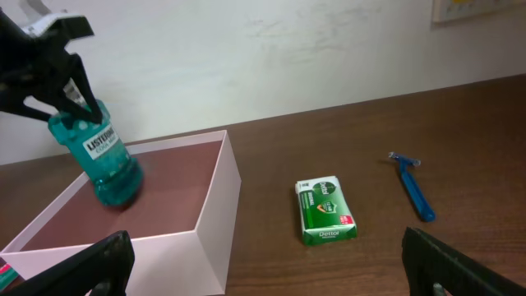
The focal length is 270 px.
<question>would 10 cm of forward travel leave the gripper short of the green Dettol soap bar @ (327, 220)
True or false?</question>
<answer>True.</answer>
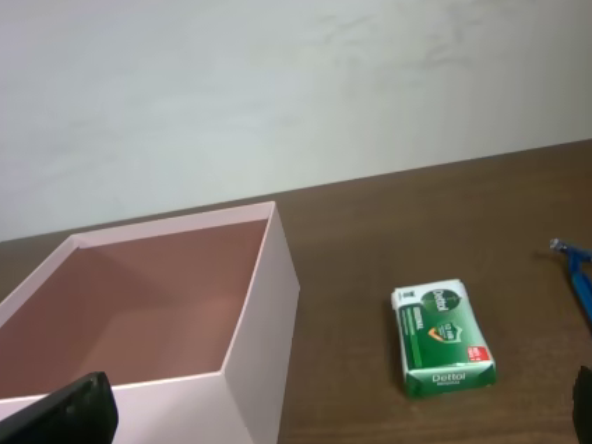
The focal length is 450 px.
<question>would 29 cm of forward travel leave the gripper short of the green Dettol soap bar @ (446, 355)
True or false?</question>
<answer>False.</answer>
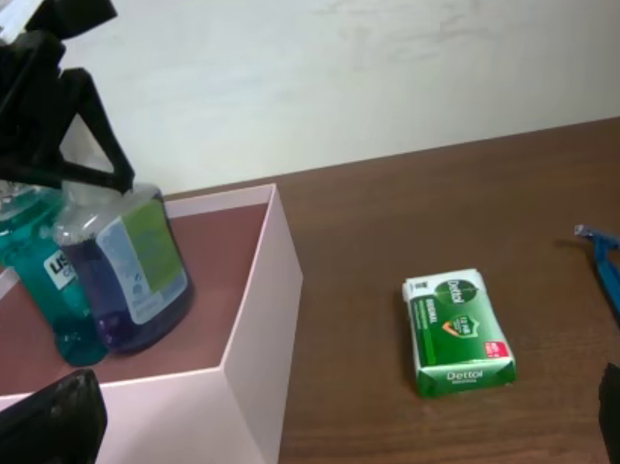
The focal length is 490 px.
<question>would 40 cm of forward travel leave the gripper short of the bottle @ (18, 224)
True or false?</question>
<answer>False.</answer>
